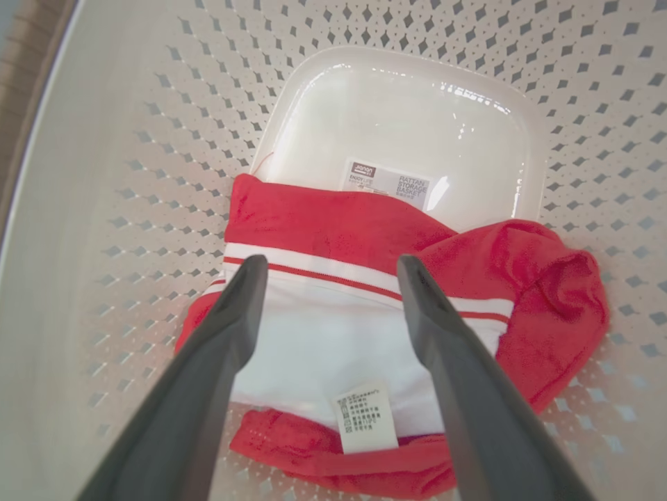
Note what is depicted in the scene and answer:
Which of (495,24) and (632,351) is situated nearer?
(632,351)

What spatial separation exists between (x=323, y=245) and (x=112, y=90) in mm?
119

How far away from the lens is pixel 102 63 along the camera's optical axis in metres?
0.118

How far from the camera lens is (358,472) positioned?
0.159m

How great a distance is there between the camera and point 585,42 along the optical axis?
155mm

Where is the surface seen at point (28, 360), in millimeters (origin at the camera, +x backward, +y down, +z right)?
(-120, 39, -108)

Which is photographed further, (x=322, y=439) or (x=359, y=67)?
(x=359, y=67)

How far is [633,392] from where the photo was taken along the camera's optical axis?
0.120 metres

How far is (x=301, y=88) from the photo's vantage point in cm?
22.8

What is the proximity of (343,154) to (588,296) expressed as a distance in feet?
0.545

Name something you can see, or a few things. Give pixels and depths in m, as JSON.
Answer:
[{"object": "red garment", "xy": [323, 334], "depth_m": 0.172}, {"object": "care tag", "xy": [365, 417], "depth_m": 0.162}]

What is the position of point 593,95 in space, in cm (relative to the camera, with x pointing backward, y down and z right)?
(-16.3, -7.9, 13.3)

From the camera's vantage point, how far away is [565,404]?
14.9 centimetres

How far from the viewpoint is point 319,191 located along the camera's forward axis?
0.693 feet

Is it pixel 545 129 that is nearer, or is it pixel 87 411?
pixel 87 411

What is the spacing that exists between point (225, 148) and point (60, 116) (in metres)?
0.090

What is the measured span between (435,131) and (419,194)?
0.044m

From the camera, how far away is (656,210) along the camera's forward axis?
0.128 metres
